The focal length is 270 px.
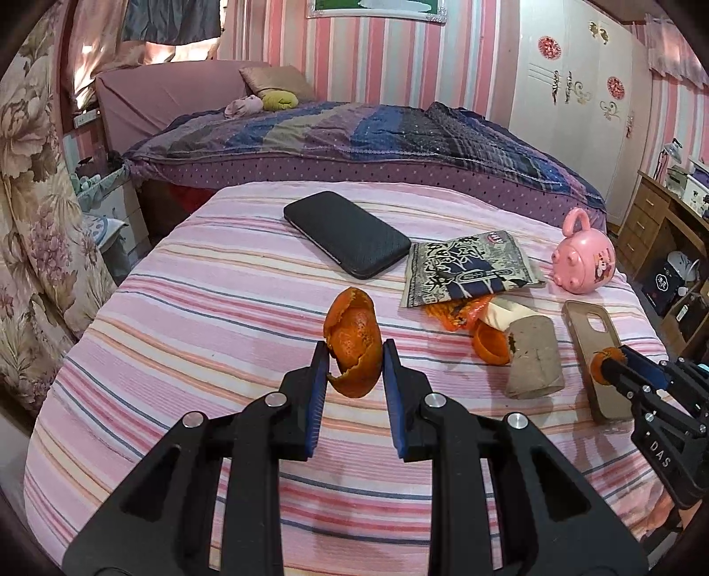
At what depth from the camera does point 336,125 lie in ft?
2.926

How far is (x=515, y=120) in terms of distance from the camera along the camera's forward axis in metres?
1.575

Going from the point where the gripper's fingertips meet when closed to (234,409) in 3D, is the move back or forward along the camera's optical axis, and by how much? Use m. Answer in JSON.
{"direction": "forward", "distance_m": 0.025}

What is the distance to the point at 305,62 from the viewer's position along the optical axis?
206.3 cm

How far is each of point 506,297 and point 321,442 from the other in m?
0.220

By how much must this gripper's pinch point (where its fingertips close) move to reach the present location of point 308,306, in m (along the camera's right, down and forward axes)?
(-0.039, -0.014, 0.101)

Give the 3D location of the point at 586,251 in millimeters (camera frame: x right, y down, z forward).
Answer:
(264, -35, 228)

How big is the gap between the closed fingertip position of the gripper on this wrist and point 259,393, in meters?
0.085

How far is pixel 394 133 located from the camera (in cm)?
82.0

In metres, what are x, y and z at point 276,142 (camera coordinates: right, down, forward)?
(-0.263, -0.468, 0.813)

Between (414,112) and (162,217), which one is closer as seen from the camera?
(162,217)

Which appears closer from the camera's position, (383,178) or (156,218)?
(383,178)

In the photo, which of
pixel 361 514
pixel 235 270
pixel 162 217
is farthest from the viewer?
pixel 162 217

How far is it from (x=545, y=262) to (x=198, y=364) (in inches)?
15.48

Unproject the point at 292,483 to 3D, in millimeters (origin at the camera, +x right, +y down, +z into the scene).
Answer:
(-35, 115, 122)

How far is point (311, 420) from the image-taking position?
0.071 metres

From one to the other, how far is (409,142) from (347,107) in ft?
3.332

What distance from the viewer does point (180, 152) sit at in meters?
0.852

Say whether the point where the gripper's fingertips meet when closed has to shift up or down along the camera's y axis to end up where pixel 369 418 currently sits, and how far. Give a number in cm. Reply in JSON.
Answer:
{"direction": "down", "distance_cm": 5.2}

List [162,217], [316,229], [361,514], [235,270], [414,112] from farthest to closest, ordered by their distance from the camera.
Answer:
1. [414,112]
2. [162,217]
3. [316,229]
4. [235,270]
5. [361,514]

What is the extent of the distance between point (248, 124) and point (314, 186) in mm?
895

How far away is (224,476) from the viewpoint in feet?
0.371

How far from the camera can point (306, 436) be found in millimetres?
64

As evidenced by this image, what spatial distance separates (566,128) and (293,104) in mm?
2130

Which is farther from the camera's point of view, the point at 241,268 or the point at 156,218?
the point at 156,218

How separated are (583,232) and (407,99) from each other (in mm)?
2578

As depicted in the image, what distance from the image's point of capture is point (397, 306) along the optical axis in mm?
237
